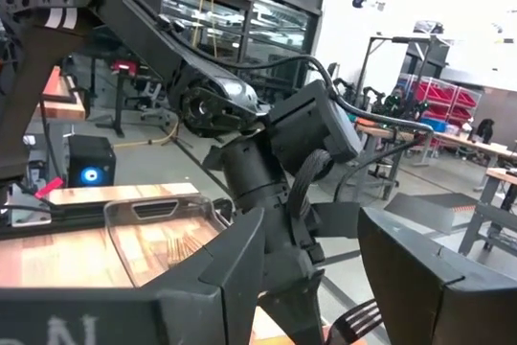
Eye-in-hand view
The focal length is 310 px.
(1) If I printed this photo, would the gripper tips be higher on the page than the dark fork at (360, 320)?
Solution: yes
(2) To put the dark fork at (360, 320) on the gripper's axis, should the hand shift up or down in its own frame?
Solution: down
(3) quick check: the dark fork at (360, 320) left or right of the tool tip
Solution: right
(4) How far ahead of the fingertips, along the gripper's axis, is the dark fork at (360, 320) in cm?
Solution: about 11.1 cm
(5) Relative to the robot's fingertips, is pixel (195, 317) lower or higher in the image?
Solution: lower
